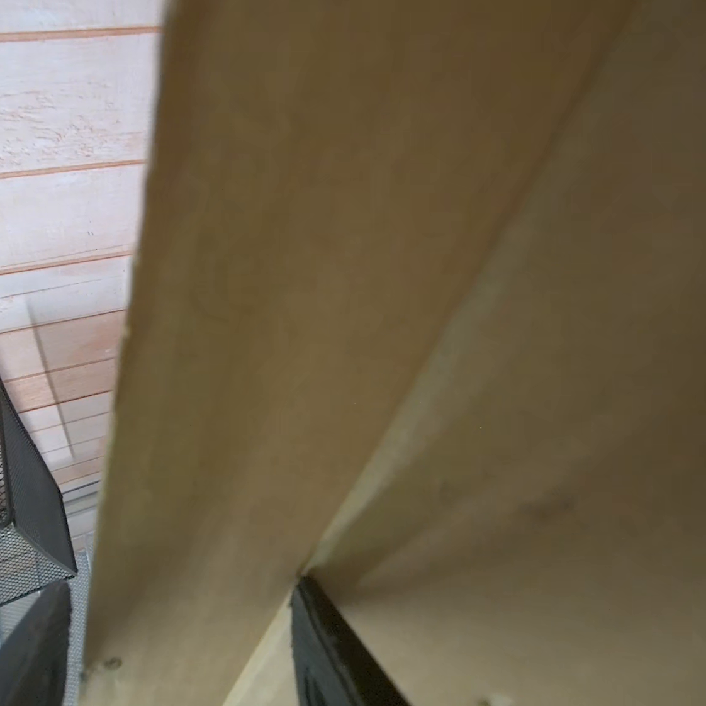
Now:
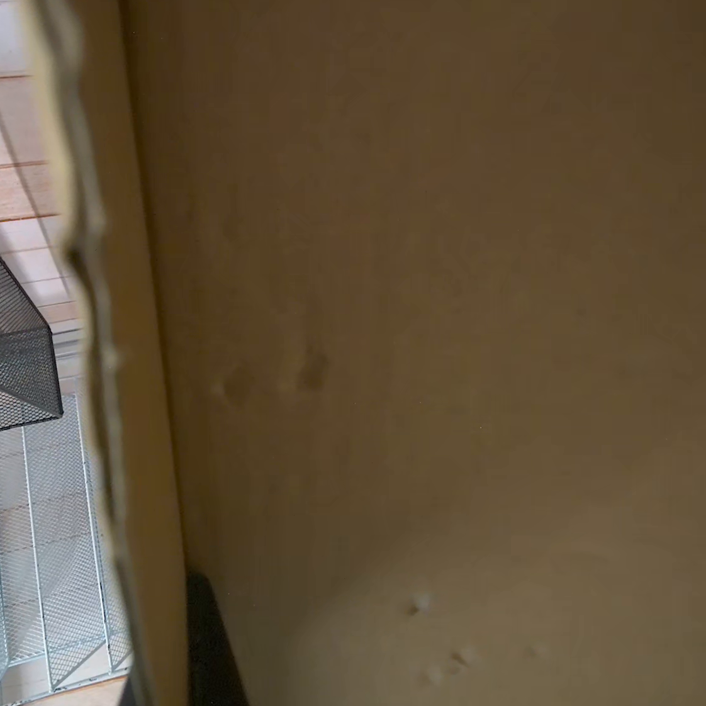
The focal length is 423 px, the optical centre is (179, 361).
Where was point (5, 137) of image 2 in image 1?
[42, 356]
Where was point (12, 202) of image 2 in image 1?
[39, 396]
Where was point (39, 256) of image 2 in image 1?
[53, 432]
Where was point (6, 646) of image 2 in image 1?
out of view
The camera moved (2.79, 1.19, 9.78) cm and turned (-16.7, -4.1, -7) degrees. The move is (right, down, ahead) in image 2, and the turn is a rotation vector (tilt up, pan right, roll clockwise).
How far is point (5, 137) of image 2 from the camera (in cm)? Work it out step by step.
Match in image 1: (42, 356)
Lens distortion: small, but non-square pixels can throw off triangulation
Estimated depth ≈ 30.0 cm
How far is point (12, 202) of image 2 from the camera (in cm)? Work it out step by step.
Match in image 1: (39, 396)
Lens distortion: small, but non-square pixels can throw off triangulation
Estimated depth ≈ 36.5 cm
